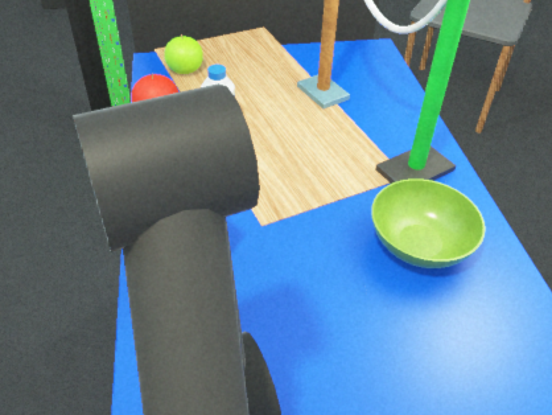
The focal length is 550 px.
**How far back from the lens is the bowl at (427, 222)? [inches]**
32.3

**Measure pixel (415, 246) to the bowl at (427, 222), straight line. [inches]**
2.1

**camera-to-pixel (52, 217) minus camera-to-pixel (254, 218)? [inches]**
47.2

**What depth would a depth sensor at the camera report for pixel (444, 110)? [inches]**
100.4

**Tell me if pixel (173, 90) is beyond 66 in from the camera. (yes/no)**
No

